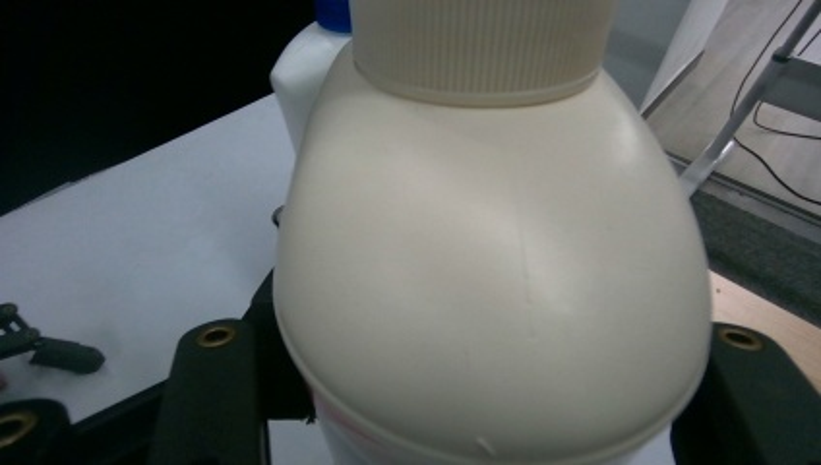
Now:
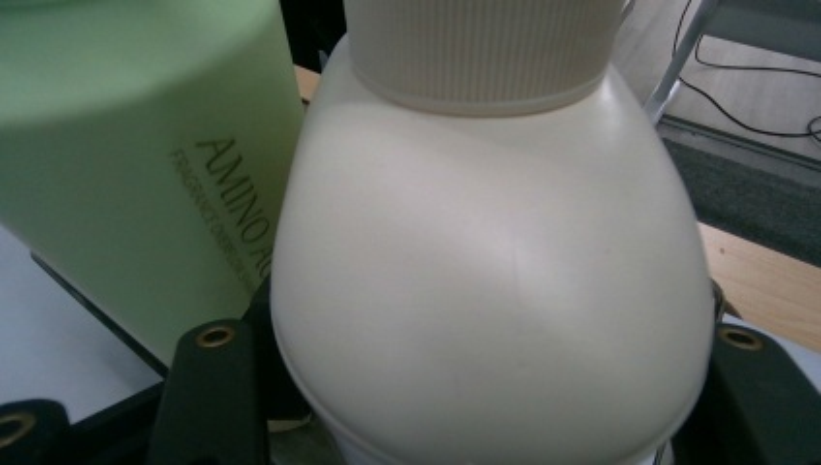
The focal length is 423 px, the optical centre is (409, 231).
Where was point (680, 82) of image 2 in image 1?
[734, 142]
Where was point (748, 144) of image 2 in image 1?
[796, 211]
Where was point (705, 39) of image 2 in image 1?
[765, 106]
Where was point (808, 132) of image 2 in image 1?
out of view
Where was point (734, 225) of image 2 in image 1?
[769, 287]
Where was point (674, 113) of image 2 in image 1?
[724, 171]
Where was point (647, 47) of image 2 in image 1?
[706, 105]
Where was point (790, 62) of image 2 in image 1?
out of view
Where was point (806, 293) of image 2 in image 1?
[778, 330]
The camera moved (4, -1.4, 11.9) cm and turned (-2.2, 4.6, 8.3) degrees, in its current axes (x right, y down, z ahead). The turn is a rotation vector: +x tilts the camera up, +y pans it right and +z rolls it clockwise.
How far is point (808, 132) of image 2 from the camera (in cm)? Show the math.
Same point in image 1: out of view, so can't triangulate
Depth by eye ~ 132.6 cm
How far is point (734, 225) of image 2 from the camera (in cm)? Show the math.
Same point in image 1: (769, 287)
Lens distortion: small
Corrected for the turn = (769, 287) rotated by (2.2, -4.6, -8.3) degrees = (716, 221)
Disparity in x = 716 - 734 = -18 px
Pixels from centre = 716 - 409 = 307 px
Depth = (focal length * move right - pixels from centre * move ahead) / disparity = (423 * 4 - 307 * 11.9) / (-18) = (1692 - 3653.3) / (-18) = -1961.3 / (-18) = 109.0 cm
